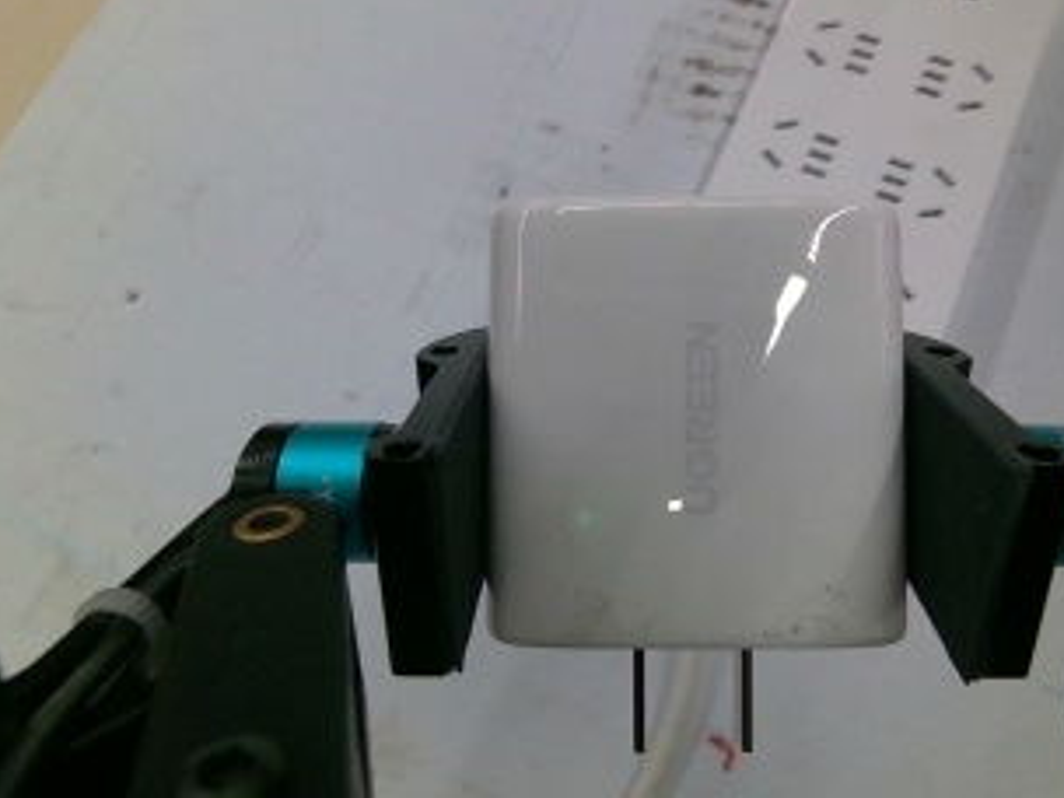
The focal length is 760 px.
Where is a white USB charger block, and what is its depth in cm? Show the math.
Pixel: (694, 362)
Endpoints: (696, 201), (696, 645)
Apparent size = 645 - 201 = 444 px
Real size ~ 5.5 cm
Depth = focal length * real size / apparent size = 760 * 5.5 / 444 = 9.4 cm
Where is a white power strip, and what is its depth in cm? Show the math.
Pixel: (887, 99)
Endpoints: (769, 57), (1007, 151)
Apparent size = sqrt((1007 - 769)**2 + (151 - 57)**2) = 256 px
Real size ~ 8.5 cm
Depth = focal length * real size / apparent size = 760 * 8.5 / 256 = 25.2 cm
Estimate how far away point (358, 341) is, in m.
0.277
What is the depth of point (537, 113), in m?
0.299
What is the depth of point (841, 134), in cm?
25.2
